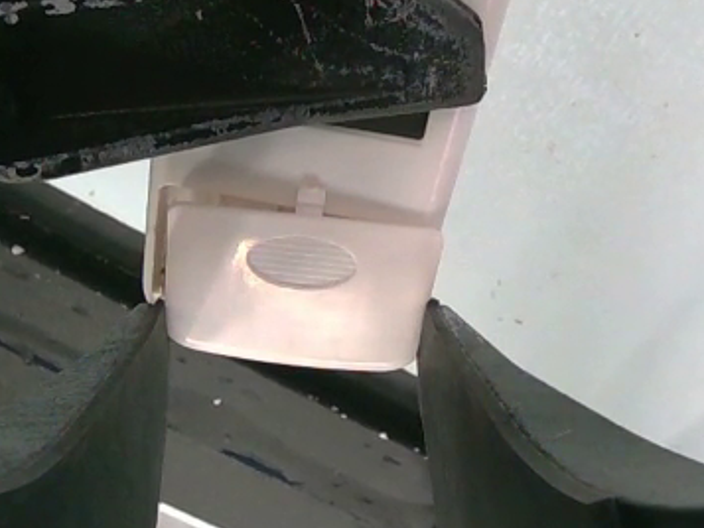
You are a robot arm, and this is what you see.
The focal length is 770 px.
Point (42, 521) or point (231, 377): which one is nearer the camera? Point (42, 521)
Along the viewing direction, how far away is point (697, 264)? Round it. 36 cm
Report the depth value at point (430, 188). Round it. 13 cm
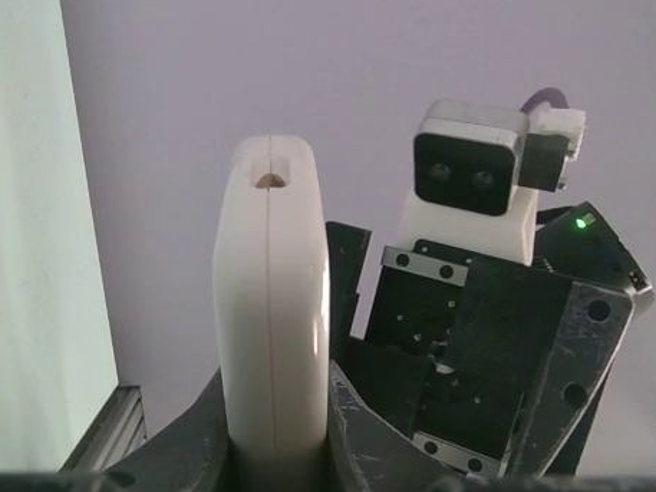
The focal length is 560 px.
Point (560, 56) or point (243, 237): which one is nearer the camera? Point (243, 237)
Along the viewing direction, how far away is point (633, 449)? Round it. 86 cm
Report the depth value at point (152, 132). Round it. 72 cm
